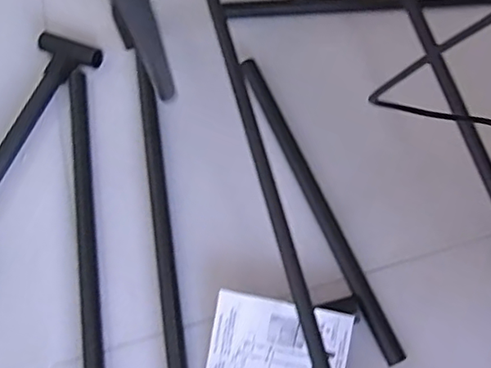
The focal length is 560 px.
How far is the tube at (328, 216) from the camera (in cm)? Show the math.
Edges: (245, 61), (397, 364)
Actual size ≈ 37.6 cm
Apparent size = √((397 - 245)² + (364 - 61)²) = 339 px
Depth = focal length · actual size / apparent size = 560 · 37.6 / 339 = 62.1 cm
